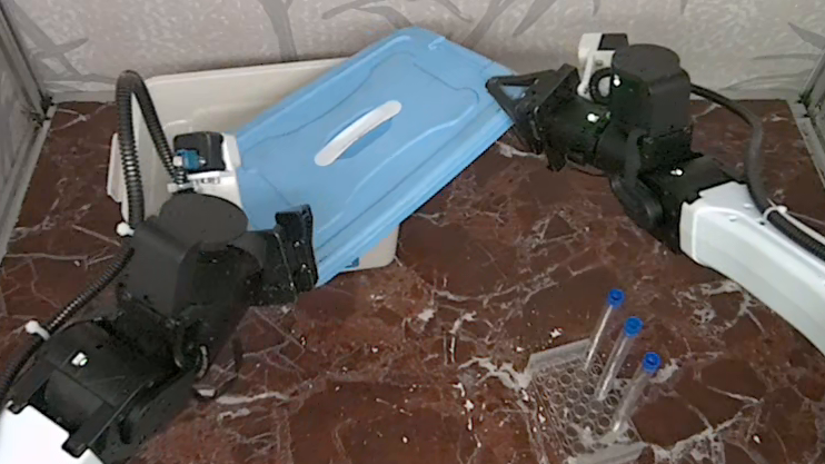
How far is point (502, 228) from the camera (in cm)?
108.9
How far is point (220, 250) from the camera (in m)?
0.520
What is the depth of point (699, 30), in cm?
120.4
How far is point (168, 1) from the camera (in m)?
1.141
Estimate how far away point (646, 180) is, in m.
0.690
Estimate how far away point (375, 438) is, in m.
0.905
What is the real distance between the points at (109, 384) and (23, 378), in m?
0.053
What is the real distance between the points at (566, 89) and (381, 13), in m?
0.443
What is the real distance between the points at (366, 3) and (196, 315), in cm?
71.5
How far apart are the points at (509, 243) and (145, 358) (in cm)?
64.7
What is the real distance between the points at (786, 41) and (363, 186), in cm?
74.6
